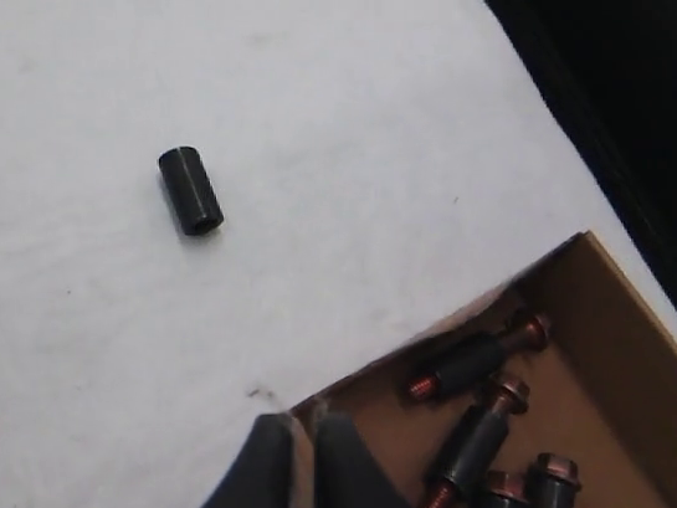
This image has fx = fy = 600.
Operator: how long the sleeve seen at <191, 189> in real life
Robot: It's about 3.4 cm long.
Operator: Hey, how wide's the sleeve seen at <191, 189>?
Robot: 1.7 cm
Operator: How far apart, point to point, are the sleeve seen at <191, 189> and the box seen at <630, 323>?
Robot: approx 17.0 cm
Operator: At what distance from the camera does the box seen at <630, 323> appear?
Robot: It's 22.7 cm away.
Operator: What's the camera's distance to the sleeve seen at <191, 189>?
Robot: It's about 22.3 cm away.
